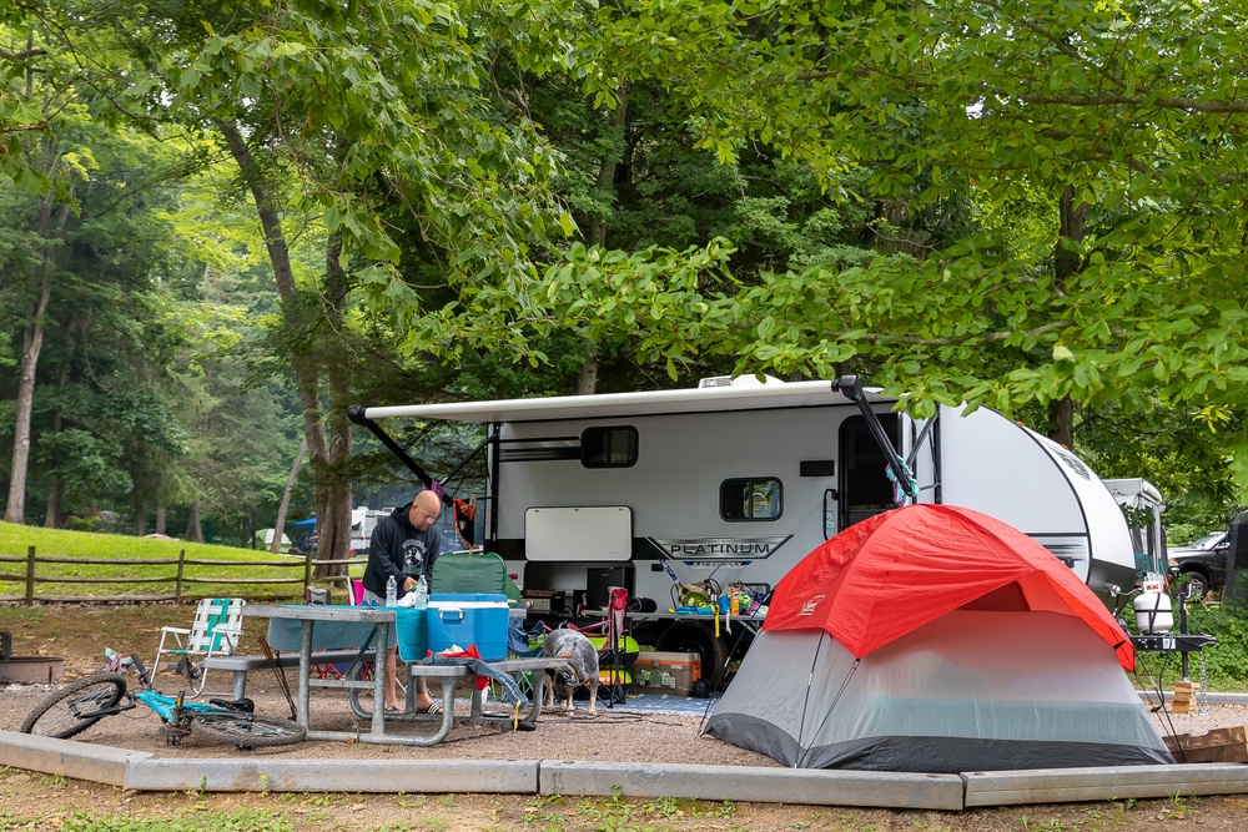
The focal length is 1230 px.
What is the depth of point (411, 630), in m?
6.96
